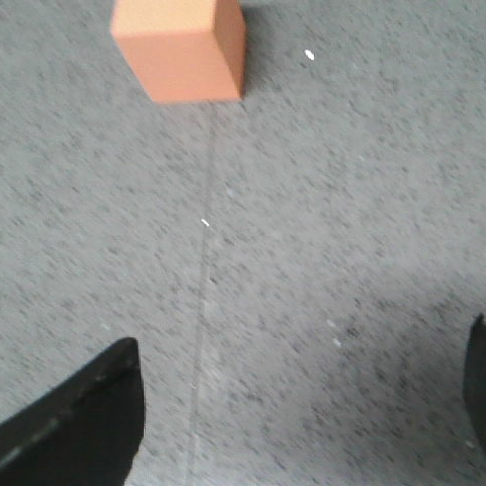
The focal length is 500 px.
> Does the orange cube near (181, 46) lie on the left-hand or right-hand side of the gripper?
Left, that's it.
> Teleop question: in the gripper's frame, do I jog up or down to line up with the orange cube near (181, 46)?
Go up.
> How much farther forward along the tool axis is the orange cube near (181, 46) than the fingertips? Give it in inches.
About 8.2 inches along the axis.
